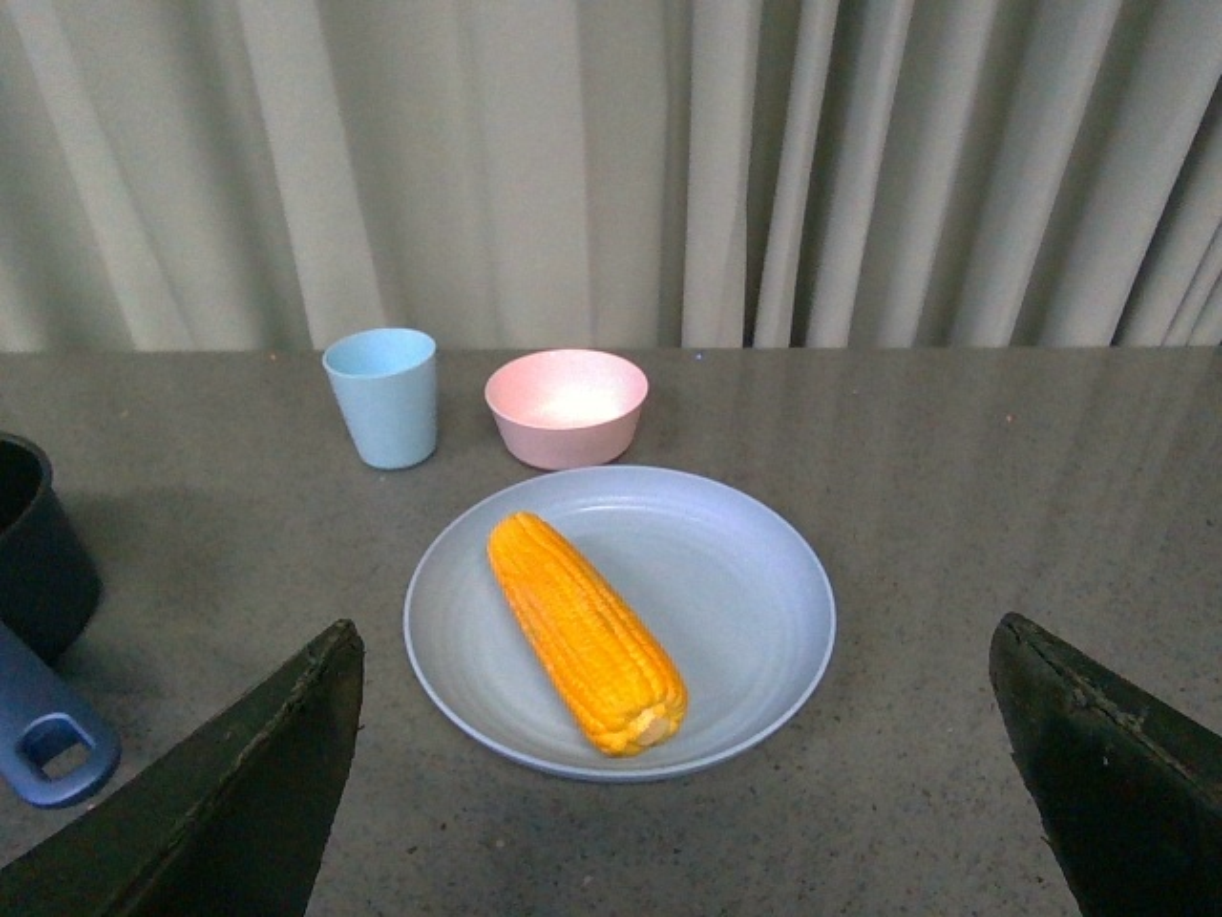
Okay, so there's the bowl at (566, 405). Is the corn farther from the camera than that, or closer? closer
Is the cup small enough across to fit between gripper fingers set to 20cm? yes
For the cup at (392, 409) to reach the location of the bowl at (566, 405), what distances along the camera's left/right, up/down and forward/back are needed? 11.4cm right, then 1.0cm up, then 9.2cm forward
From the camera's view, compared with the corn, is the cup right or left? left
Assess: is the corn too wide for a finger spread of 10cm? no
